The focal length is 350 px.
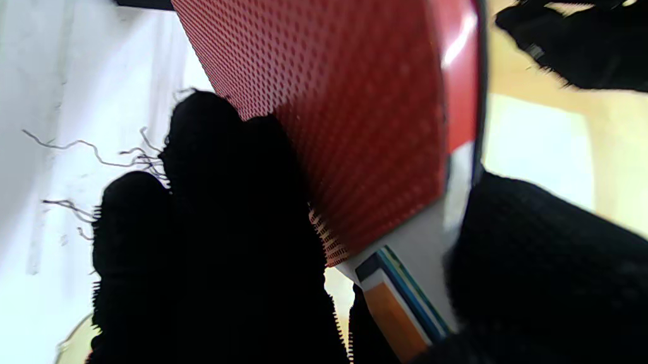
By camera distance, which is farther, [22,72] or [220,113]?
[22,72]

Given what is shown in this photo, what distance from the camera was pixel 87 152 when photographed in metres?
0.252

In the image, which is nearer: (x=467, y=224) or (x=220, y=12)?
(x=467, y=224)

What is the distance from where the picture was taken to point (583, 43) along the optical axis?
0.510 ft

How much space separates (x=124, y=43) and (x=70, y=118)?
0.085 metres

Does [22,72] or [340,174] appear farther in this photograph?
[22,72]

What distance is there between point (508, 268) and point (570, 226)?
0.012m

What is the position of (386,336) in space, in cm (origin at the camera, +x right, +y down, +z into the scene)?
(1.7, 4.3, 9.6)

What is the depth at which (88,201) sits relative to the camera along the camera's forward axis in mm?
258

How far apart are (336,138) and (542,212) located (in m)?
0.043

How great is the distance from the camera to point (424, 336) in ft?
0.275

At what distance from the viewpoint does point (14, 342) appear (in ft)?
0.673

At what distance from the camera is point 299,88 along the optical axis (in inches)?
3.40

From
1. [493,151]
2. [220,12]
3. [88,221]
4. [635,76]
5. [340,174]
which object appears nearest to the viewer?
[340,174]

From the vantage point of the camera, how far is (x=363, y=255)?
0.092m

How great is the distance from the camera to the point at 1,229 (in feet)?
0.620

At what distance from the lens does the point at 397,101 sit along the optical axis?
61 millimetres

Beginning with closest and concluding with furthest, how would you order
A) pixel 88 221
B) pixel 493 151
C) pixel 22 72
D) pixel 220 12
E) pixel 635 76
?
pixel 220 12 → pixel 635 76 → pixel 22 72 → pixel 88 221 → pixel 493 151

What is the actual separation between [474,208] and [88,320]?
0.317 m

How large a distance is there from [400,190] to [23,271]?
0.254 metres

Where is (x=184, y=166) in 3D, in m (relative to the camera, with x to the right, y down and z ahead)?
(-0.037, -0.004, 0.089)

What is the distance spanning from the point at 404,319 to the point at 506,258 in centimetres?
3.5

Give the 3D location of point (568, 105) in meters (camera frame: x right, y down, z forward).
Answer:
(0.398, -0.124, 0.587)
